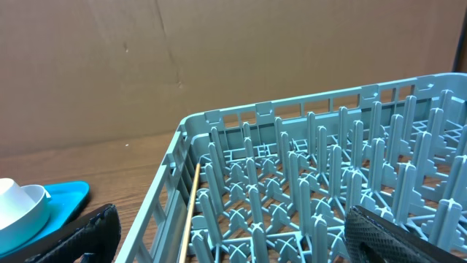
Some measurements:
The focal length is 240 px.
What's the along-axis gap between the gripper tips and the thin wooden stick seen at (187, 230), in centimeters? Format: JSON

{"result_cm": 14.6}

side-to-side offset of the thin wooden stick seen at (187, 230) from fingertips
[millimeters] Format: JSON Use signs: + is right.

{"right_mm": -57}

